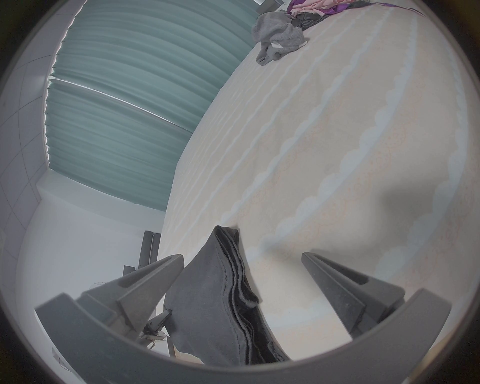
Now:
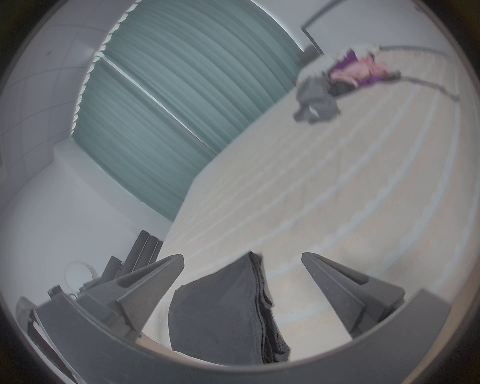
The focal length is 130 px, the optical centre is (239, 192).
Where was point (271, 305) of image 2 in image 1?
[257, 301]
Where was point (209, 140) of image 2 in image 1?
[182, 120]
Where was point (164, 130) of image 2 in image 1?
[134, 125]
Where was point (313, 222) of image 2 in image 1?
[299, 163]
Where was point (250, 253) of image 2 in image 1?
[218, 227]
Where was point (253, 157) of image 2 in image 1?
[222, 117]
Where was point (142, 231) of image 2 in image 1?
[146, 232]
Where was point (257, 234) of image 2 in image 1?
[230, 201]
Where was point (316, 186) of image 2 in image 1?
[293, 115]
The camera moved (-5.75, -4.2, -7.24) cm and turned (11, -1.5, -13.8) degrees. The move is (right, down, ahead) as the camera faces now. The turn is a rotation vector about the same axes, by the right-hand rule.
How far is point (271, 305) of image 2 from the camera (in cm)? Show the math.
In image 1: (257, 301)
Lens distortion: too large to triangulate
Depth by eye: about 15.9 cm
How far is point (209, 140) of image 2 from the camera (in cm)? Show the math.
In image 1: (182, 120)
Lens distortion: too large to triangulate
Depth by eye: about 157.5 cm
